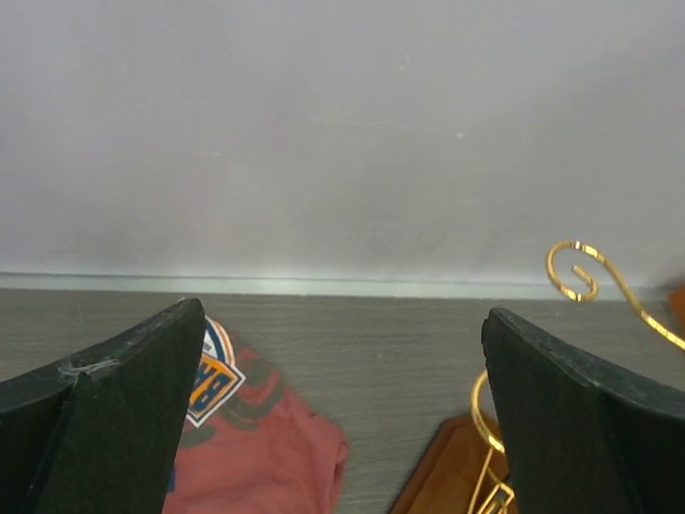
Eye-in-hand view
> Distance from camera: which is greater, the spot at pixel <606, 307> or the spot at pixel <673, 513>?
spot at pixel <606, 307>
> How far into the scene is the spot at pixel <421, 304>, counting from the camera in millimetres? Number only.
578
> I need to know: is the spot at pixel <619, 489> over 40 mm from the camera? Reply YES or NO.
YES
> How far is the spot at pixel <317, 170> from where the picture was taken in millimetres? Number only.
418
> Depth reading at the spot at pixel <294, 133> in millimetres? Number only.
379
